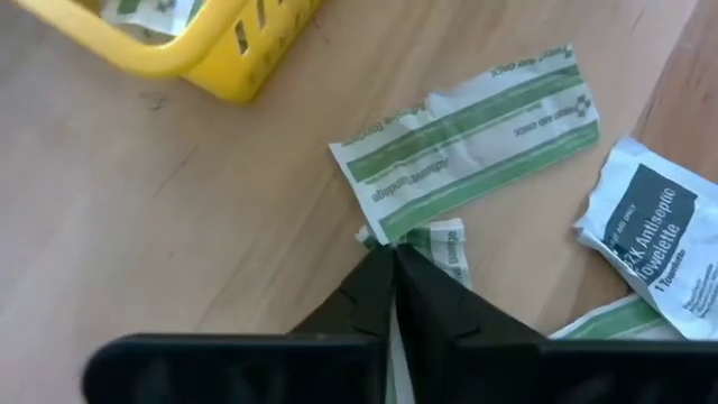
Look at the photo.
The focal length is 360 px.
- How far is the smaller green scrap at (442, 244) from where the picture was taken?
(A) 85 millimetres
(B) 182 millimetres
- (A)
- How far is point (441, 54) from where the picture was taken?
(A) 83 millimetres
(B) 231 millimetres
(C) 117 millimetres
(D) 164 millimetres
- (A)
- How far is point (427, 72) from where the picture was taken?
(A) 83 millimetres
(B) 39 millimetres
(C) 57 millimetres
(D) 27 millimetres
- (A)
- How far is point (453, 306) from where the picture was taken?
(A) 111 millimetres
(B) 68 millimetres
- (B)
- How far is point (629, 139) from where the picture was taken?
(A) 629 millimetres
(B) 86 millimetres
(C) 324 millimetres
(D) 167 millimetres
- (B)
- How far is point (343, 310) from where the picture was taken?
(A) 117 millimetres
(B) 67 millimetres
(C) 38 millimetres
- (B)
